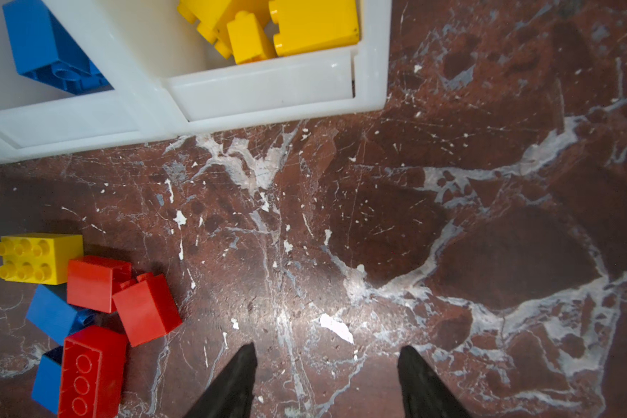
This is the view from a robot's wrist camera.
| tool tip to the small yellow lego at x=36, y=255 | 22.1 centimeters |
